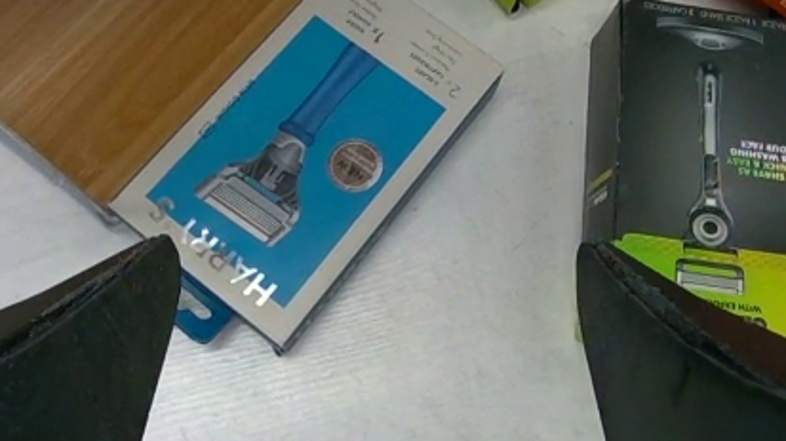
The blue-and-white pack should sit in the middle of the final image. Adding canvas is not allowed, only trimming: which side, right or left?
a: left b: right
b
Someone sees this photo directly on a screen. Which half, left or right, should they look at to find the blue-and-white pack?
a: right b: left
b
